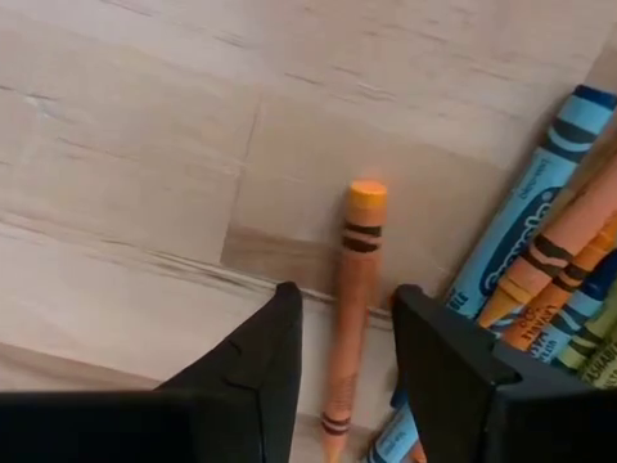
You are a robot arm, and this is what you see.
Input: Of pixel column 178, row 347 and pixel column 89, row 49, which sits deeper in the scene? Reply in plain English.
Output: Pixel column 178, row 347 is the farther one.
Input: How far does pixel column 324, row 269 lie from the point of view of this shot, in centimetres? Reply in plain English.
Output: The camera is 10cm from pixel column 324, row 269.
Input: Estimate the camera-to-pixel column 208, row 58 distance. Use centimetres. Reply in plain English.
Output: Looks like 8cm.
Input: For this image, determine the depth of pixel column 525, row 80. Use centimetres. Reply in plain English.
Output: Maybe 8cm.
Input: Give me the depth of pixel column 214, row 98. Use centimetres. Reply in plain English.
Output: 9cm.
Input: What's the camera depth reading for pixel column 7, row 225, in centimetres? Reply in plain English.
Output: 10cm from the camera.
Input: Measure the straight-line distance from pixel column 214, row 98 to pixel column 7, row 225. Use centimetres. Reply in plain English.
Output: Roughly 6cm.
